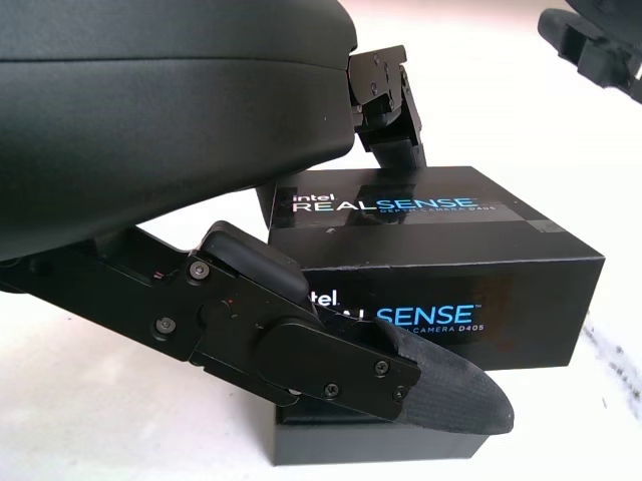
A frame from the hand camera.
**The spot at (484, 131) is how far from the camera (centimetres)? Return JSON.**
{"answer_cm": 42.2}

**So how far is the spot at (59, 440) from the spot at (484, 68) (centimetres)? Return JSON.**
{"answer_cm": 57.3}

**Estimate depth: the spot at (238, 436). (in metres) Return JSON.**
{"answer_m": 0.174}

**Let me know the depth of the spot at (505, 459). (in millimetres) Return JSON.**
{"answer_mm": 185}

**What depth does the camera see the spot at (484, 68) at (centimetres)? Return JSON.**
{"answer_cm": 51.9}

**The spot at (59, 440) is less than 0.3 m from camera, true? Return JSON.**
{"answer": true}

